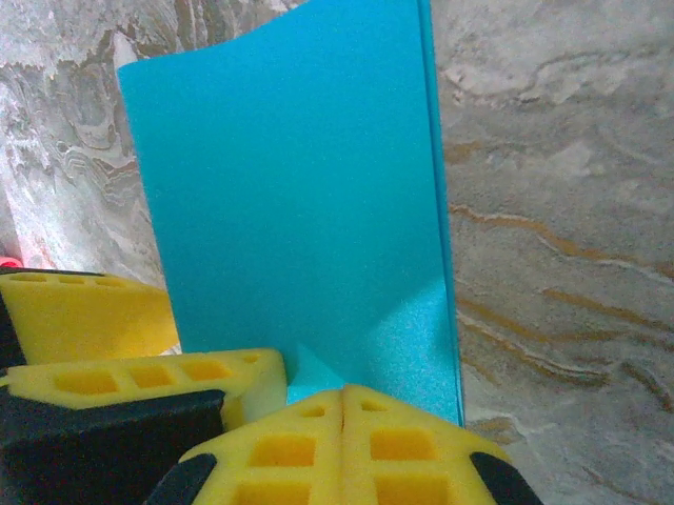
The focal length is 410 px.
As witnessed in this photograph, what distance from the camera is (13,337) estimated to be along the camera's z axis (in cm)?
12.9

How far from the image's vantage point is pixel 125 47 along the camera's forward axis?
13.4 centimetres

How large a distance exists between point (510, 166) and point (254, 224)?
6.1 centimetres

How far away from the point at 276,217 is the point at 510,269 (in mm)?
53

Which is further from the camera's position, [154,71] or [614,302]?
[154,71]

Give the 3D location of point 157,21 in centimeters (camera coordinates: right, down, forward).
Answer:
(-5.2, -6.7, 11.7)

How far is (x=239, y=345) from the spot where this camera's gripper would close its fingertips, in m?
0.041

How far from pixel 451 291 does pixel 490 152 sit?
0.026 meters

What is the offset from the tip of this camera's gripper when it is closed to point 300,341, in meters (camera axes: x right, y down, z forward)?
(-0.011, -0.013, 0.013)

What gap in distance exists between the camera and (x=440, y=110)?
0.068 m

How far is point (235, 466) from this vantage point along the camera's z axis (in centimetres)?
6.1

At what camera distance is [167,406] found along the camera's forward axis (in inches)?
2.86

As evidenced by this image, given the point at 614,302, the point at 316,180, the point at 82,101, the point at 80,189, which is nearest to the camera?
the point at 614,302

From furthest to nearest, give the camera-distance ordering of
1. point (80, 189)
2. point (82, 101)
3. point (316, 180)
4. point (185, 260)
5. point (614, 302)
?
1. point (80, 189)
2. point (82, 101)
3. point (185, 260)
4. point (316, 180)
5. point (614, 302)

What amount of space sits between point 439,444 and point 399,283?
29 mm

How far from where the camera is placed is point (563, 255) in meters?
0.062

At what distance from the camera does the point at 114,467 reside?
6.5 cm

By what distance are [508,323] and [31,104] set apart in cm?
26.1

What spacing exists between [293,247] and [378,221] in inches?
1.03

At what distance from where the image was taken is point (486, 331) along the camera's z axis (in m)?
0.074

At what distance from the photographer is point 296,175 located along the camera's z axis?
8.9cm

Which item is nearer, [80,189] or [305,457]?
[305,457]

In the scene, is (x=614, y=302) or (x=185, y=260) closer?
(x=614, y=302)

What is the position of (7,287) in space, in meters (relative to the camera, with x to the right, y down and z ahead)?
(-0.103, 0.011, 0.127)

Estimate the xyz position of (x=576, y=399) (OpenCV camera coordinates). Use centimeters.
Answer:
(3.9, 2.4, 6.6)

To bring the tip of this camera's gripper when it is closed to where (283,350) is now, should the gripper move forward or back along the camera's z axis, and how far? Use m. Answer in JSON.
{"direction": "forward", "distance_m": 0.017}

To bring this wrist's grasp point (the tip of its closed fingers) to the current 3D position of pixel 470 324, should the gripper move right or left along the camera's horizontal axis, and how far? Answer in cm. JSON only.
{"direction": "right", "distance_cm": 2.3}
